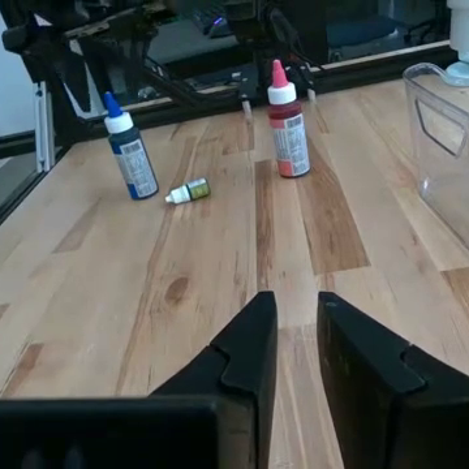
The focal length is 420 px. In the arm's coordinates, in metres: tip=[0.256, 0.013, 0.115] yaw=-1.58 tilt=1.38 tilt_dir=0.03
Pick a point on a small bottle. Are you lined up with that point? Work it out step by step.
Small bottle: at (285, 108)
Spot straight below the gripper: below the picture
Offset right in the picture ≈ 0.011 m
Offset up in the picture ≈ 0.348 m
Picture right, in the arm's axes = (cos(yaw), sin(yaw)) = (cos(-1.58), sin(-1.58)) = (-0.009, -1.000)
Picture up, in the arm's axes = (-sin(yaw), cos(yaw)) = (1.000, -0.009)
Move = offset right × picture right + offset up × picture up = 0.011 × (-0.009, -1.000) + 0.348 × (1.000, -0.009) = (0.348, -0.014) m
Target = tip + move = (0.256, 0.013) + (0.348, -0.014) = (0.604, -0.001) m
Length of the move = √(0.348² + (-0.014)²) = 0.348 m
Lined up (within 0.02 m)? 0.348 ≥ 0.02, so no
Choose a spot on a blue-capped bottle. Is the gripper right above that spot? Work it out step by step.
Blue-capped bottle: at (127, 141)
Spot straight below the gripper: below the picture
Offset right in the picture ≈ -0.164 m
Offset up in the picture ≈ 0.361 m
Picture right, in the arm's axes = (cos(yaw), sin(yaw)) = (cos(-1.58), sin(-1.58)) = (-0.009, -1.000)
Picture up, in the arm's axes = (-sin(yaw), cos(yaw)) = (1.000, -0.009)
Move = offset right × picture right + offset up × picture up = -0.164 × (-0.009, -1.000) + 0.361 × (1.000, -0.009) = (0.362, 0.161) m
Target = tip + move = (0.256, 0.013) + (0.362, 0.161) = (0.618, 0.174) m
Length of the move = √(0.362² + 0.161²) = 0.396 m
Lined up (within 0.02 m)? 0.396 ≥ 0.02, so no
